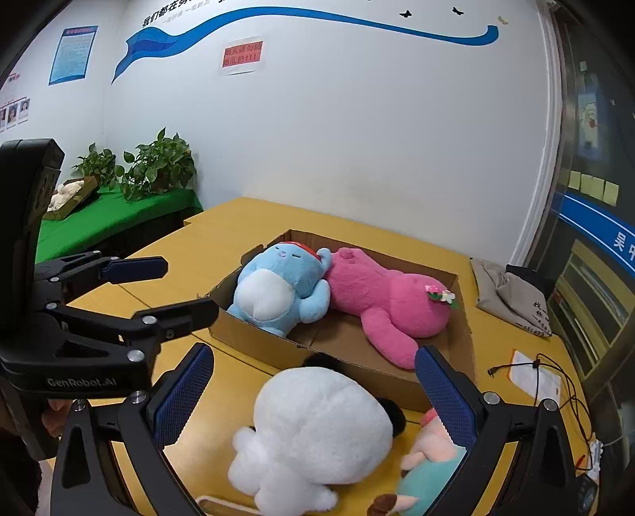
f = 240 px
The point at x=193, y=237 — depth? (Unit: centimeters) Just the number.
71.3
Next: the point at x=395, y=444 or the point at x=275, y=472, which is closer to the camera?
point at x=275, y=472
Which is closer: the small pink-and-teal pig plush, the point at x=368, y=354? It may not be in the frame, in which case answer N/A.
small pink-and-teal pig plush
